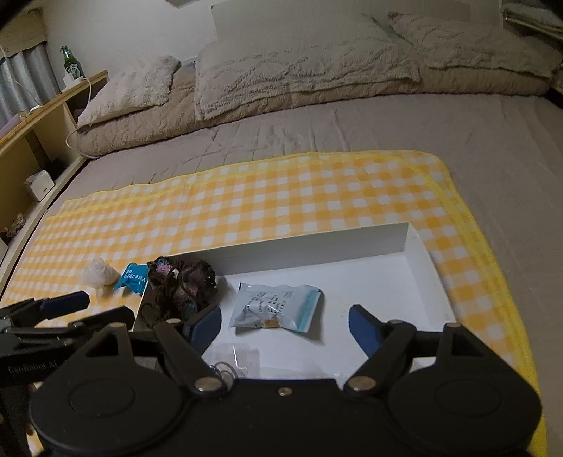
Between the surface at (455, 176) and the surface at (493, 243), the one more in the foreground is the surface at (493, 243).
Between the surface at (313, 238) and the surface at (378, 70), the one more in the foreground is the surface at (313, 238).
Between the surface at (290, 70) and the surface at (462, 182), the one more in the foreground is the surface at (462, 182).
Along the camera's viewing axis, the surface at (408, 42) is 65.7 cm out.
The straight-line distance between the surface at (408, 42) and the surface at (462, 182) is 69.2 cm.
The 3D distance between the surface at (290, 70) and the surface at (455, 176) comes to 55.4 cm.
